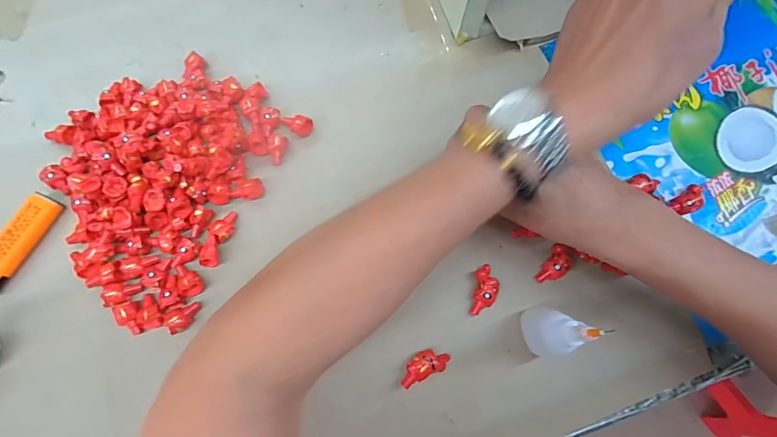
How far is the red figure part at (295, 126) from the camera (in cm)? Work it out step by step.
Endpoints: (281, 118), (312, 131)
True size ≈ 2.9 cm
Apparent size = √((312 − 281)² + (131 − 118)²) = 34 px
Focal length ≈ 390 px
Distance from the camera = focal length × true size ÷ apparent size = 390 × 2.9 ÷ 34 = 33.3 cm
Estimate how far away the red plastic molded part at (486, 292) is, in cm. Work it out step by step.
Endpoints: (483, 264), (478, 315)
True size ≈ 3.9 cm
Apparent size = √((483 − 478)² + (315 − 264)²) = 51 px
Distance from the camera = focal length × true size ÷ apparent size = 390 × 3.9 ÷ 51 = 29.8 cm
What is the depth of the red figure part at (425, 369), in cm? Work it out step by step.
Endpoints: (401, 382), (451, 357)
True size ≈ 4.0 cm
Apparent size = √((451 − 401)² + (382 − 357)²) = 56 px
Distance from the camera = focal length × true size ÷ apparent size = 390 × 4.0 ÷ 56 = 27.9 cm
